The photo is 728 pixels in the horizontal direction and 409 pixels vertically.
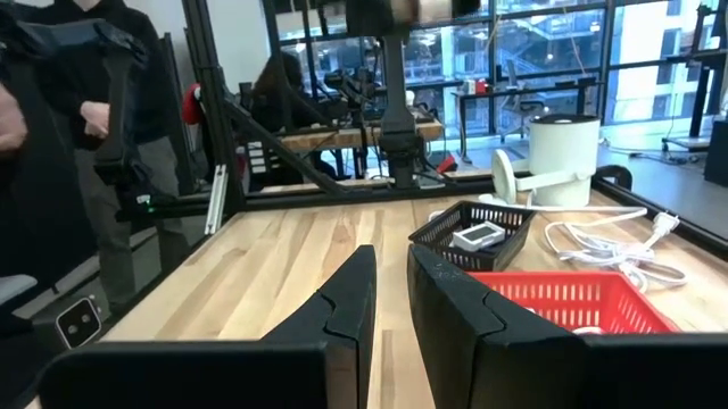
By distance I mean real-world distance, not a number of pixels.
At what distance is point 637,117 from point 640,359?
5420 mm

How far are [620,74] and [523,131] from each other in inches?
49.43

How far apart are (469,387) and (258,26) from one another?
12.706 feet

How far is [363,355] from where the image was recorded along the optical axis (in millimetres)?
71

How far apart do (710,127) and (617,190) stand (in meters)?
4.000

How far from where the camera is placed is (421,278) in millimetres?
90

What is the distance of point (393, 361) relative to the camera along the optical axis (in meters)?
0.338

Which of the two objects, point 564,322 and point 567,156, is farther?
point 567,156

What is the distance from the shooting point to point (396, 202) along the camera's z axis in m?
0.736

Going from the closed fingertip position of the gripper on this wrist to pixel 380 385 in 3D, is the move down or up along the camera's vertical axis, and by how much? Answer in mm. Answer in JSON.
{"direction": "down", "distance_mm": 140}

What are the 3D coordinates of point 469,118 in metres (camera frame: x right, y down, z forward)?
(1.275, -0.981, 4.386)

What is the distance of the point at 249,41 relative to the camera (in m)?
3.456

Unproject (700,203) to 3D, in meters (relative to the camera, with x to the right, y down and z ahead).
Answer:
(2.277, 0.021, 2.454)

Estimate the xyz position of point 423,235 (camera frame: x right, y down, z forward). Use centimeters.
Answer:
(8.2, 4.6, 49.3)

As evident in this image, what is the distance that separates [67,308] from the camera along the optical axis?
375 millimetres

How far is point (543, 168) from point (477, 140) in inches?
156.42

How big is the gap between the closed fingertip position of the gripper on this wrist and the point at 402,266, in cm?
40.4

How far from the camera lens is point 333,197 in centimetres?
77.5

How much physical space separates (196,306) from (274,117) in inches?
65.03

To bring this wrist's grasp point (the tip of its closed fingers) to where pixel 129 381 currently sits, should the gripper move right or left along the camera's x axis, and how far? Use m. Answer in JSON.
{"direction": "left", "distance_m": 0.032}

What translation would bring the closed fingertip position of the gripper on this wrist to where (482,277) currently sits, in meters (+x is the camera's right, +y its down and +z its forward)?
(0.105, 0.055, 0.244)

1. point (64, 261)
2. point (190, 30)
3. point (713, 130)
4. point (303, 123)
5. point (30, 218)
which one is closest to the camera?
point (190, 30)

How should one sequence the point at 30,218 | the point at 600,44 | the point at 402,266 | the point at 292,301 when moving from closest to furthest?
the point at 292,301 → the point at 402,266 → the point at 30,218 → the point at 600,44

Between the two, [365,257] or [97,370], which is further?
[365,257]

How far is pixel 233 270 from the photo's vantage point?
0.537 metres

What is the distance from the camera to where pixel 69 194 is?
249.7cm

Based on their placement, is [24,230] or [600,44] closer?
[24,230]
